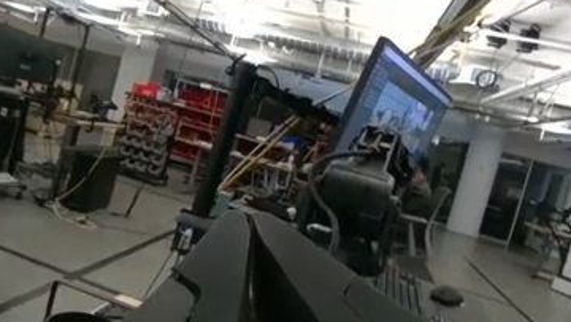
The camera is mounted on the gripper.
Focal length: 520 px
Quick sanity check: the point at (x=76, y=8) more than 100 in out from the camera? yep
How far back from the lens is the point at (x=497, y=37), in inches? Depth: 197.1 in.
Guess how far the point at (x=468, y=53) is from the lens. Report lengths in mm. 5215 mm, roughly.
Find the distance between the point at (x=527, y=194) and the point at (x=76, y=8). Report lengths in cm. The distance is about 492.5 cm.
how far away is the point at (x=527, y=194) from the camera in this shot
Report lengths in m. Maybe 5.461 m.
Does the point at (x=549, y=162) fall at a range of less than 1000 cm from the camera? yep
